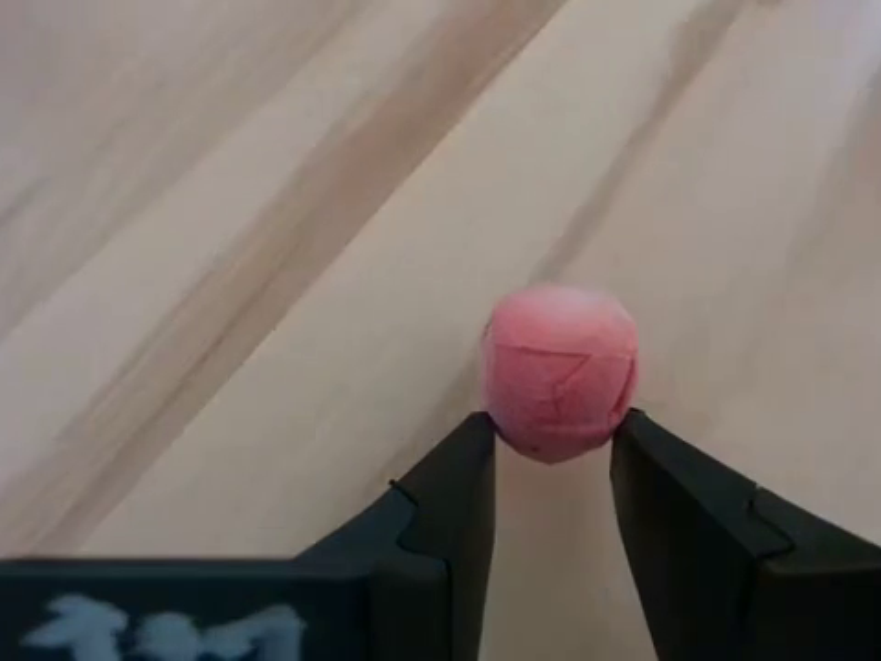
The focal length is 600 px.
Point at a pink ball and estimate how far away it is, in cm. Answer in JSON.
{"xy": [558, 333], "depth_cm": 9.4}
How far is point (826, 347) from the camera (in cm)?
14.5
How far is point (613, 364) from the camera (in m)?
0.095
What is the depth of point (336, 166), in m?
0.156
